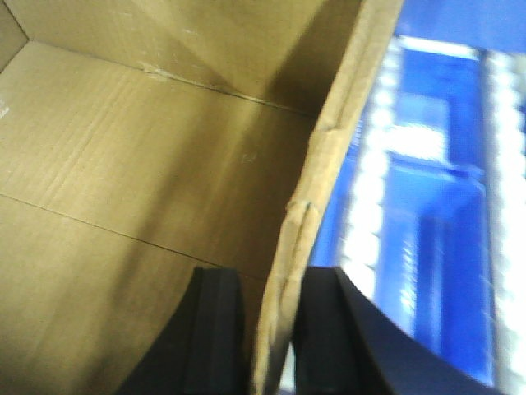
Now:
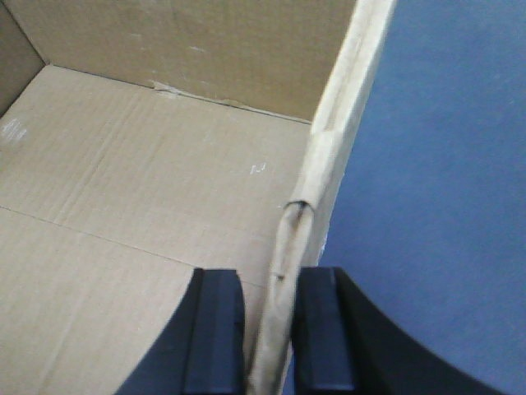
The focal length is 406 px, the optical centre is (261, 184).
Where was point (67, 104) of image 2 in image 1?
[53, 83]
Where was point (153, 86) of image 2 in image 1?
[142, 68]
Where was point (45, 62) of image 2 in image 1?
[29, 38]
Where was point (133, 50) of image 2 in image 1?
[124, 31]
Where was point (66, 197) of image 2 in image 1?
[52, 182]
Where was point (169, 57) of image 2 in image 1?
[163, 40]
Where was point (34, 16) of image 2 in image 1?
out of view
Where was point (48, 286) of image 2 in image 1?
[34, 273]
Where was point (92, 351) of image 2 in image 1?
[80, 339]
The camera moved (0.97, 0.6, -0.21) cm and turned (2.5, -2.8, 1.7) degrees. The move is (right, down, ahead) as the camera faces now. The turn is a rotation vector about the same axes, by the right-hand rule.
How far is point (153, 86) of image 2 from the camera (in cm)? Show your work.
In image 1: (142, 68)
Lens distortion: small
Corrected for the turn = (142, 68) rotated by (-2.5, 2.8, -1.7) degrees = (161, 92)
Parallax in x = 161 - 153 = 8 px, too small to triangulate
Estimated depth ≈ 36.4 cm
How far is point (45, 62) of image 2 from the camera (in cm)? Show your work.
In image 1: (29, 38)
Lens distortion: small
Corrected for the turn = (29, 38) rotated by (-2.5, 2.8, -1.7) degrees = (54, 68)
Parallax in x = 54 - 45 = 9 px, too small to triangulate
Estimated depth ≈ 39.3 cm
